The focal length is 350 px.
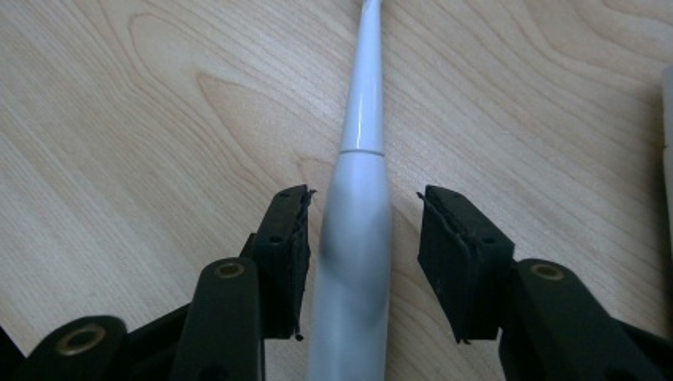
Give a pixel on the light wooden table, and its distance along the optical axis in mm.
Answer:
(143,119), 142 mm

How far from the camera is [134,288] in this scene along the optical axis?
0.437 feet

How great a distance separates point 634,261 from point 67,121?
224 millimetres

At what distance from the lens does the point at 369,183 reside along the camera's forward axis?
0.104m

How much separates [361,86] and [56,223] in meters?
0.134

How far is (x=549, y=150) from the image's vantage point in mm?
123

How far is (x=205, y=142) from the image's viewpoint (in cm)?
13.8

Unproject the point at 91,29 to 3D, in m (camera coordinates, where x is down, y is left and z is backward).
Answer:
(-0.070, 0.107, -0.150)

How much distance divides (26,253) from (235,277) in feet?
0.424

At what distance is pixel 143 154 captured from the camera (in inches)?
5.51

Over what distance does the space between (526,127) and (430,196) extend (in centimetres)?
5.9

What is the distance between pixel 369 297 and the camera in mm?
87

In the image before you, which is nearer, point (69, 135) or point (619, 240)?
point (619, 240)

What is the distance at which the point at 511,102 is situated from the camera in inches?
4.99

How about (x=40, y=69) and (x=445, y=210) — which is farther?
(x=40, y=69)

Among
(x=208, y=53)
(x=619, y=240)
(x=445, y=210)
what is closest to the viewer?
(x=445, y=210)

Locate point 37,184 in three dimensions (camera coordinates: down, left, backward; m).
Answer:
(-0.002, 0.125, -0.143)

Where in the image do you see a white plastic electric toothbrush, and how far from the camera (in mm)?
[354,262], 87 mm

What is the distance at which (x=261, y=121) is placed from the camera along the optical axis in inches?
5.37
